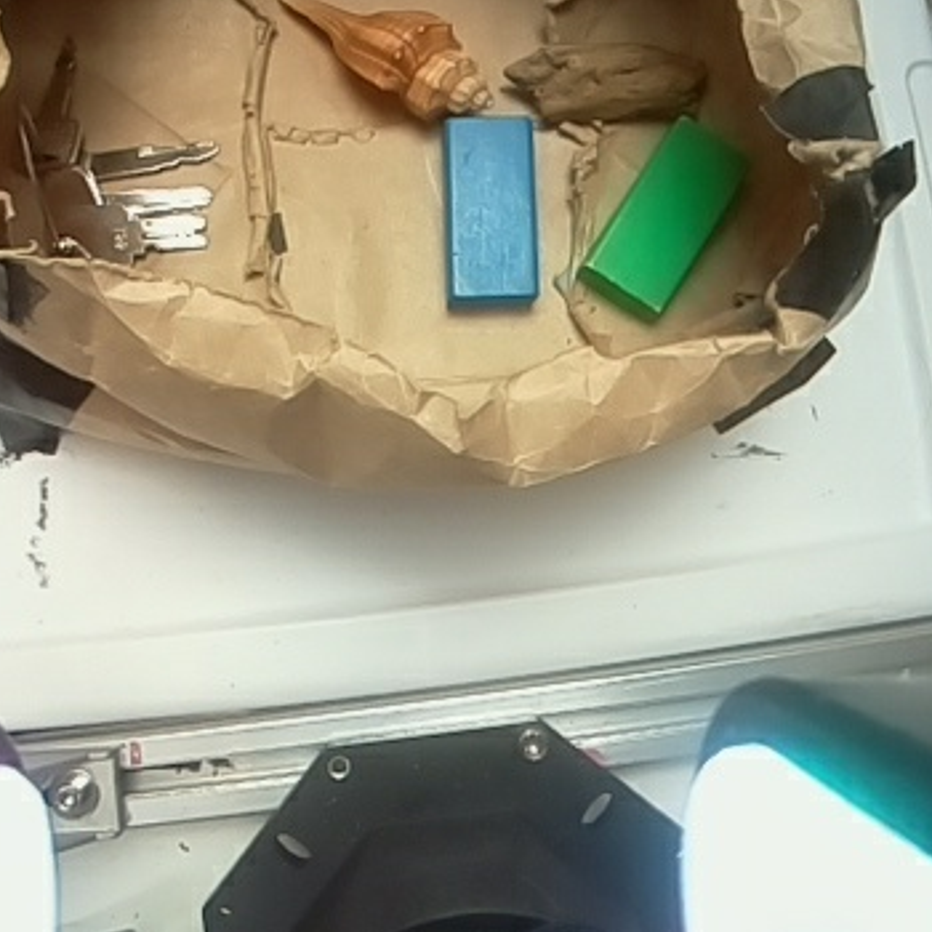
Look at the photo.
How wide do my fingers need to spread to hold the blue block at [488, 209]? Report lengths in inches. About 1.2 in
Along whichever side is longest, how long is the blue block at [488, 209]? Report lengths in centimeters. About 6.4 cm
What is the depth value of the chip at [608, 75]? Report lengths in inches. About 11.4 in
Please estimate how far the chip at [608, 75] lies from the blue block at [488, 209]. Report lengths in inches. About 2.4 in
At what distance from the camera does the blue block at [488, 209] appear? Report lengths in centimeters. About 28.9 cm
